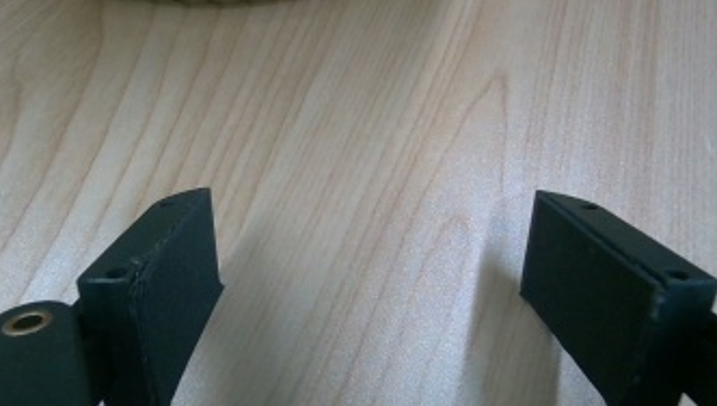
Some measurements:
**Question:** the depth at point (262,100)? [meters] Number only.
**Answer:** 0.128

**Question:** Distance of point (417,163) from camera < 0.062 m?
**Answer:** No

